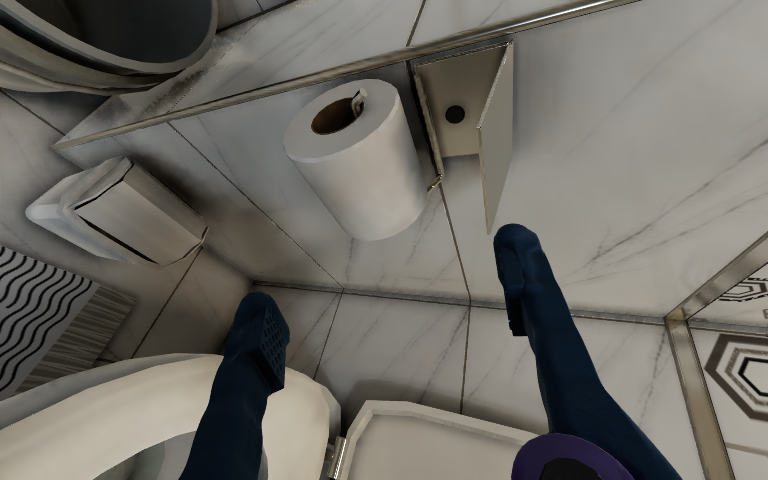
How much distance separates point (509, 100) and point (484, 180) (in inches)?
2.90

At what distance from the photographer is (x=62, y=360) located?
469mm

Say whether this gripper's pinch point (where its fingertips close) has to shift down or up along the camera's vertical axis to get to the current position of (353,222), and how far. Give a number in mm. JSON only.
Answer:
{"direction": "up", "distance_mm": 35}

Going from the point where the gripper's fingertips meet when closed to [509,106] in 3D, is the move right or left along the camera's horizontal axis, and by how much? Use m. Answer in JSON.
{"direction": "right", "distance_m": 0.091}

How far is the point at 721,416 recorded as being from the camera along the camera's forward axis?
38.1cm

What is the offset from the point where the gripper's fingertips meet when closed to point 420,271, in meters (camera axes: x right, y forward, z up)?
(0.066, 0.389, -0.037)

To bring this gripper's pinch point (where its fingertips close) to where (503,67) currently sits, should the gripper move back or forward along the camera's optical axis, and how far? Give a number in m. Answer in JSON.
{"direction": "forward", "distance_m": 0.037}

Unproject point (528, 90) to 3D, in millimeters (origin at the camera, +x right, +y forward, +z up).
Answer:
(109, 216, 113)

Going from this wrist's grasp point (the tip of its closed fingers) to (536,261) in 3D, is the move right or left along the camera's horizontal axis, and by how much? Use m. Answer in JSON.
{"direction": "right", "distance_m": 0.053}

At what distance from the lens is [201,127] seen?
1.097ft

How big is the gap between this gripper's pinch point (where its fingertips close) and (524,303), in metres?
0.06

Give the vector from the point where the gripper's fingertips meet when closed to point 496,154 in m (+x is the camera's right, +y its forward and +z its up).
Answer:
(0.076, 0.060, 0.078)

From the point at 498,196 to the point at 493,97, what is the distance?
8.6 centimetres

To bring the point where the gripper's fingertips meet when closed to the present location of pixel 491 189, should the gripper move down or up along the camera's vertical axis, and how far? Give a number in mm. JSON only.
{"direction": "up", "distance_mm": 55}

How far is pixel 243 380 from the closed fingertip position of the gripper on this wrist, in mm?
67

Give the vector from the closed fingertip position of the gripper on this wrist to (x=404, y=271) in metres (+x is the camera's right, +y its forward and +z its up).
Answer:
(0.038, 0.405, -0.039)

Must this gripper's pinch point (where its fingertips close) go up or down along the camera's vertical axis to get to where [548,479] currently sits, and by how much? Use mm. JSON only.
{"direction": "down", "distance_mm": 17}

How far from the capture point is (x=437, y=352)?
54.6 centimetres

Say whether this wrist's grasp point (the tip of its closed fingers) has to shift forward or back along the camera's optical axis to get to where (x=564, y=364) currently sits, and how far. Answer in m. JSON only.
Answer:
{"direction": "back", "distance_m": 0.070}

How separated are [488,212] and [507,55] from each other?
0.320 ft
